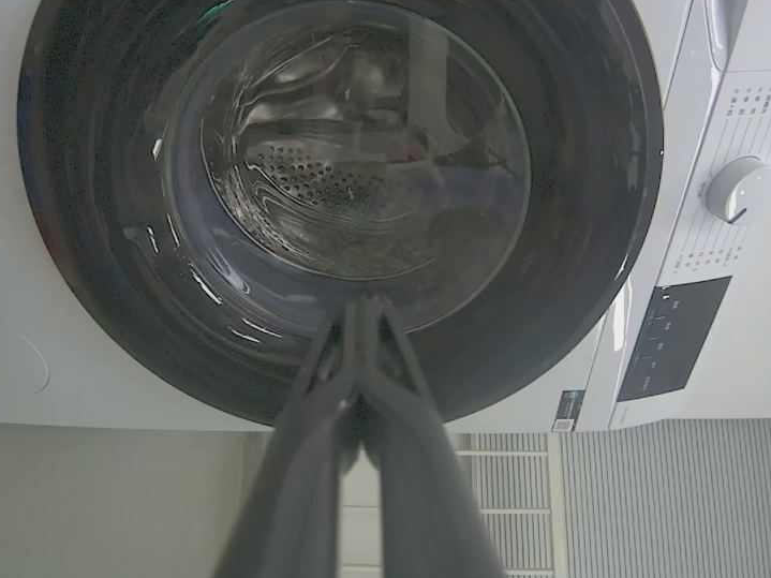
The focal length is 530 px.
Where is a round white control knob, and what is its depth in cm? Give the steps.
Pixel: (737, 190)
Edges: (726, 222), (758, 159)
Apparent size = √((758 − 726)² + (222 − 159)²) = 71 px
True size ≈ 5.8 cm
Depth = focal length × true size / apparent size = 530 × 5.8 / 71 = 43.3 cm
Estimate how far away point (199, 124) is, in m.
0.454
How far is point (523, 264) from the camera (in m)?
0.465
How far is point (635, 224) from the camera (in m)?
0.425
